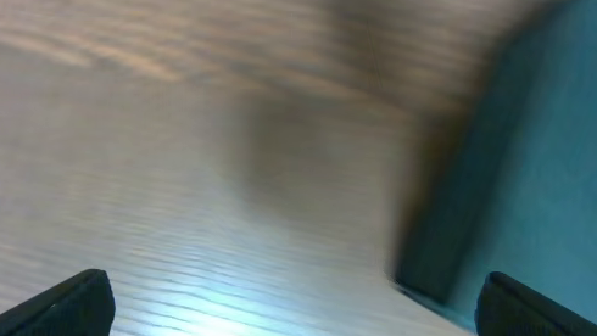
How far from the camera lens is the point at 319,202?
255 millimetres

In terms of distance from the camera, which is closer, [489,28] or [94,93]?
[94,93]

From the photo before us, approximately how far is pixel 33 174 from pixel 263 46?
170 millimetres

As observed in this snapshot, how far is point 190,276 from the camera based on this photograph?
0.24 m

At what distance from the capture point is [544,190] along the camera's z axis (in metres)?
0.18

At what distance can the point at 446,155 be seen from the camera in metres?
0.26

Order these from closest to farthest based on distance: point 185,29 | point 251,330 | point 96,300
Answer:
point 96,300 → point 251,330 → point 185,29

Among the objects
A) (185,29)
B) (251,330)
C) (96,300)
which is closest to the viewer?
(96,300)

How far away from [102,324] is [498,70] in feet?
0.88

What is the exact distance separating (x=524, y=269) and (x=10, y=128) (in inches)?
11.99

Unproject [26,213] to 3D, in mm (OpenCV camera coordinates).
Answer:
(-171, 29, 244)

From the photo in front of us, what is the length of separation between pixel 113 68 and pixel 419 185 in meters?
0.22

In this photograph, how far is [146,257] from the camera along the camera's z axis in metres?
0.24

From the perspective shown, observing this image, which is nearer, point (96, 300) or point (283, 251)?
point (96, 300)

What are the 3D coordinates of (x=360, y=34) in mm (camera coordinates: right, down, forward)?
(42, -92, 271)

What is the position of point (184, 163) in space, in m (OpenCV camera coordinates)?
(-0.073, -0.003, 0.254)

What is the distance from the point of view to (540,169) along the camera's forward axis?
186 mm

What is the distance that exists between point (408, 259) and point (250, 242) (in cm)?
9.9

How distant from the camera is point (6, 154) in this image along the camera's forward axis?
9.76 inches

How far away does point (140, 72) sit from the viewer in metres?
0.26

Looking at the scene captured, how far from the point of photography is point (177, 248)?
0.25 meters

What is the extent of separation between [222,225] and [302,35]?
0.14 meters

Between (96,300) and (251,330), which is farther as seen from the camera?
(251,330)
